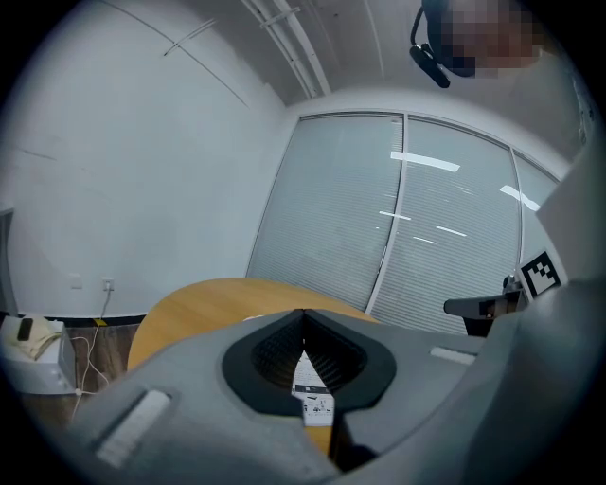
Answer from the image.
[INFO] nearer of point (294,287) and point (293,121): Point (294,287)
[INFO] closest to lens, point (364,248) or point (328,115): Point (364,248)
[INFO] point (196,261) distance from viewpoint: 106 centimeters
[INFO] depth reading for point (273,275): 120 centimeters
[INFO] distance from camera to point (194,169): 89 centimeters
